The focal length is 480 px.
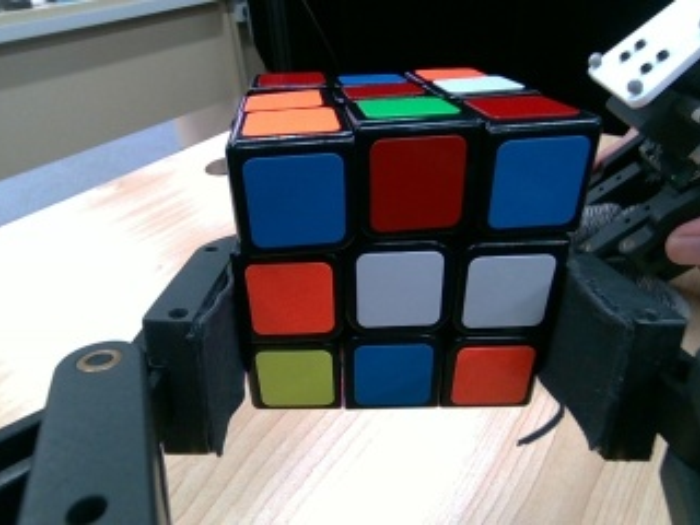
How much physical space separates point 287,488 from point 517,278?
0.515 feet

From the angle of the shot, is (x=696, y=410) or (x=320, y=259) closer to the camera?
(x=696, y=410)

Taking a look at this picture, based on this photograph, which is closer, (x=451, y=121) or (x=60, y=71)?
(x=451, y=121)

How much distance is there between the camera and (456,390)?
9.7 cm

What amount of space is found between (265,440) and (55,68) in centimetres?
153.9

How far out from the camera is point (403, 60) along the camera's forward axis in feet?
4.515

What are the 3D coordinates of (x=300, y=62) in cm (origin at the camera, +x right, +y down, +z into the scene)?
(-15.9, -64.3, 151.9)

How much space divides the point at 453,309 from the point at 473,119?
3.5 centimetres

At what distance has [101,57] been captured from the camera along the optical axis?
4.733ft

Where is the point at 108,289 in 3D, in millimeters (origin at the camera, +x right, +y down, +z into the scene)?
(-169, 19, 326)

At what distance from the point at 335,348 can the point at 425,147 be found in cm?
4.2

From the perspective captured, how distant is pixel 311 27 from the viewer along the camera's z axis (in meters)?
1.473

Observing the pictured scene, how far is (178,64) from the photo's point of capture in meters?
1.650

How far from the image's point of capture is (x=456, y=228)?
8.4 centimetres

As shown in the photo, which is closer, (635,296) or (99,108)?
(635,296)

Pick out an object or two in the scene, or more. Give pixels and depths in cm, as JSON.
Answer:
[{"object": "cube", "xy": [401, 206], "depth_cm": 8.2}]

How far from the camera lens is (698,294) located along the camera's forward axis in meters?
0.283

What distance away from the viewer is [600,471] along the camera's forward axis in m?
0.198
